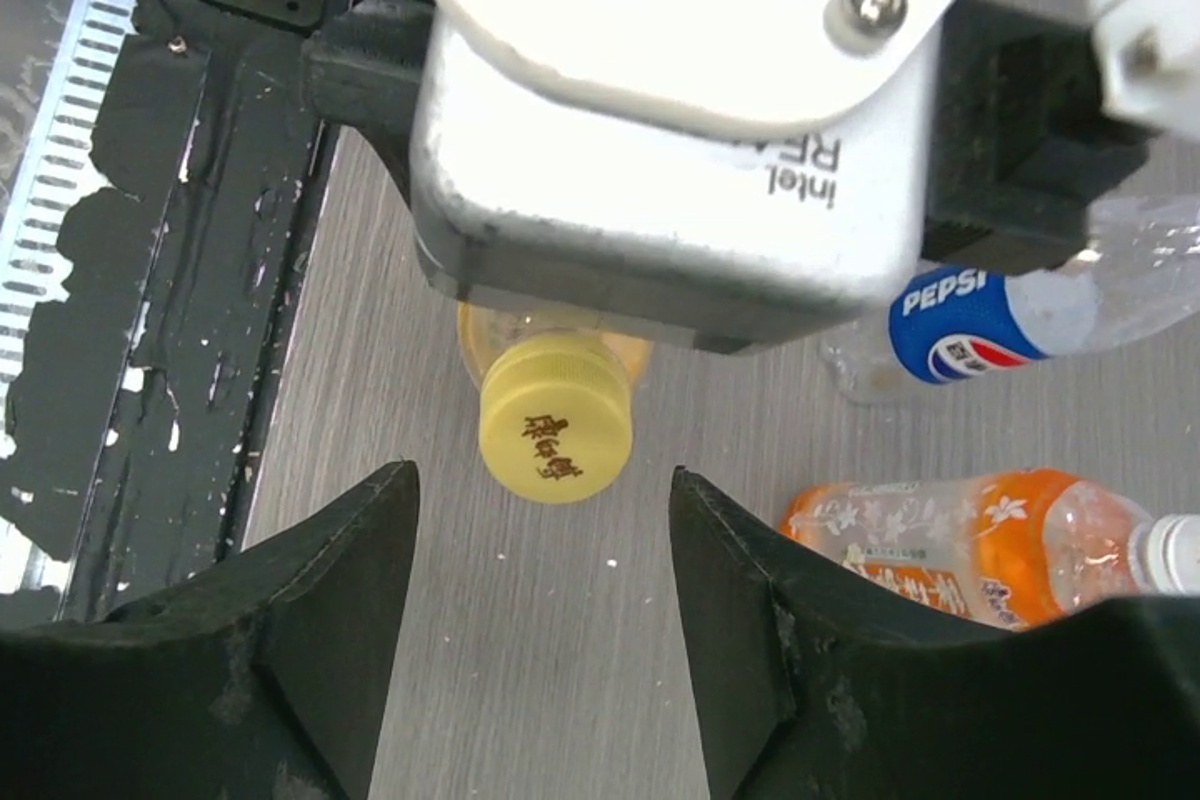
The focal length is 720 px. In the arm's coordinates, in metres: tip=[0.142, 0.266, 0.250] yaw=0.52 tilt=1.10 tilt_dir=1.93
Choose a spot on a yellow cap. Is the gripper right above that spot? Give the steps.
Yellow cap: at (557, 424)
Spot straight below the gripper: (538, 483)
Gap right in the picture ≈ -0.001 m
Gap up in the picture ≈ 0.010 m
Picture right, in the arm's axes = (cos(yaw), sin(yaw)) = (cos(0.52), sin(0.52)) = (0.868, 0.497)
Picture up, in the arm's axes = (-sin(yaw), cos(yaw)) = (-0.497, 0.868)
Move = gap right × picture right + gap up × picture up = -0.001 × (0.868, 0.497) + 0.010 × (-0.497, 0.868) = (-0.006, 0.008) m
Target = tip + move = (0.142, 0.266) + (-0.006, 0.008) = (0.136, 0.274) m
Distance to move = √((-0.006)² + 0.008²) = 0.010 m
Lined up (within 0.02 m)? 0.010 < 0.02, so yes
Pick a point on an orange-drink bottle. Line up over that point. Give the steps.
Orange-drink bottle: at (1014, 545)
Spot straight below the gripper: (538, 483)
Gap right in the picture ≈ 0.203 m
Gap up in the picture ≈ -0.012 m
Picture right, in the arm's axes = (cos(yaw), sin(yaw)) = (cos(0.52), sin(0.52)) = (0.868, 0.497)
Picture up, in the arm's axes = (-sin(yaw), cos(yaw)) = (-0.497, 0.868)
Move = gap right × picture right + gap up × picture up = 0.203 × (0.868, 0.497) + (-0.012) × (-0.497, 0.868) = (0.182, 0.090) m
Target = tip + move = (0.142, 0.266) + (0.182, 0.090) = (0.324, 0.356) m
Distance to move = √(0.182² + 0.090²) = 0.203 m
Already lined up (within 0.02 m)? 0.203 ≥ 0.02, so no
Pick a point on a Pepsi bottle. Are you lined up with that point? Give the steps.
Pepsi bottle: at (974, 324)
Spot straight below the gripper: (538, 483)
Gap right in the picture ≈ 0.247 m
Gap up in the picture ≈ 0.090 m
Picture right, in the arm's axes = (cos(yaw), sin(yaw)) = (cos(0.52), sin(0.52)) = (0.868, 0.497)
Picture up, in the arm's axes = (-sin(yaw), cos(yaw)) = (-0.497, 0.868)
Move = gap right × picture right + gap up × picture up = 0.247 × (0.868, 0.497) + 0.090 × (-0.497, 0.868) = (0.170, 0.201) m
Target = tip + move = (0.142, 0.266) + (0.170, 0.201) = (0.312, 0.467) m
Distance to move = √(0.170² + 0.201²) = 0.263 m
Lined up (within 0.02 m)? 0.263 ≥ 0.02, so no
